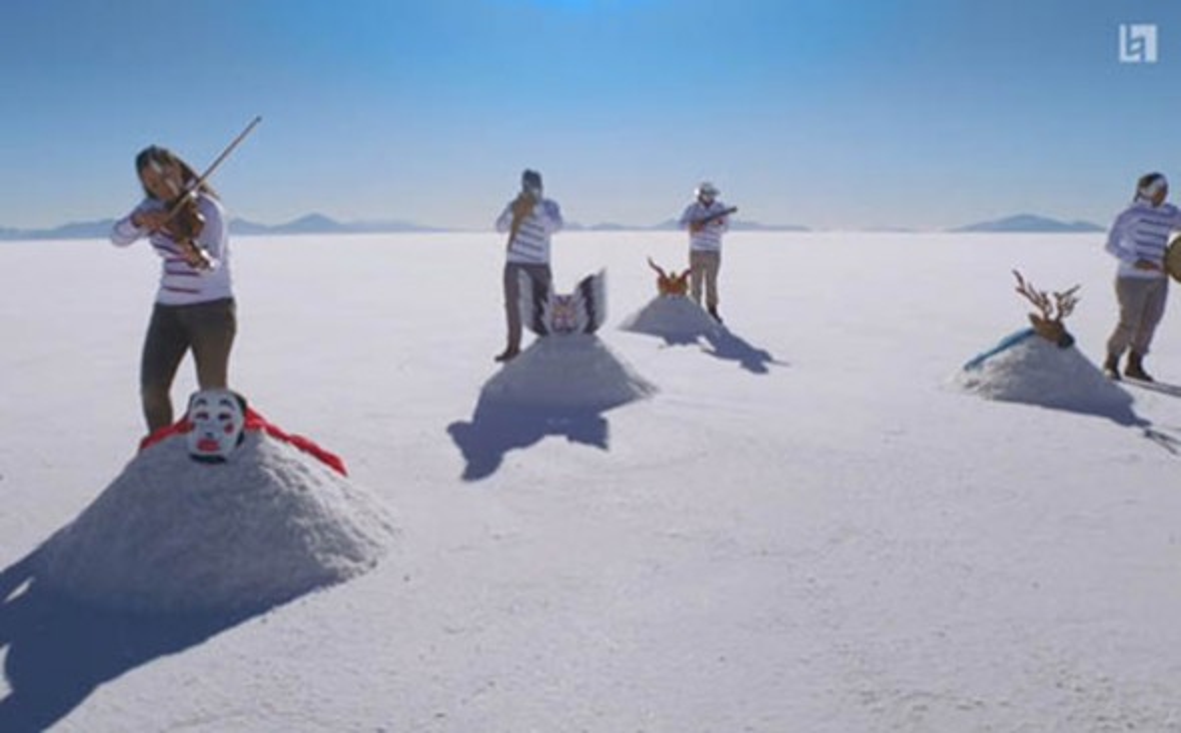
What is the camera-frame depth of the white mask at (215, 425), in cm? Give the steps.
Edge pixels: (215, 389), (215, 462)
Actual size across the line of sight ≈ 31.0 cm
Apparent size = 462 - 389 = 73 px
Focal length ≈ 840 px
Depth = focal length * actual size / apparent size = 840 * 31.0 / 73 = 356.7 cm
